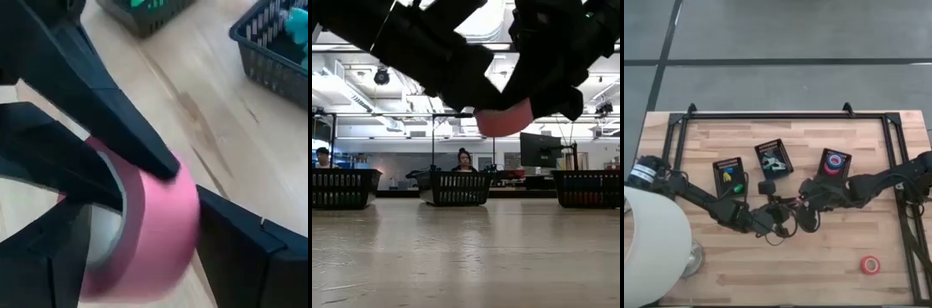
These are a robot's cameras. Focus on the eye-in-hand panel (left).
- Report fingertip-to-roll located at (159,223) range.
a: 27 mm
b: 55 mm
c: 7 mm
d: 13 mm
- a
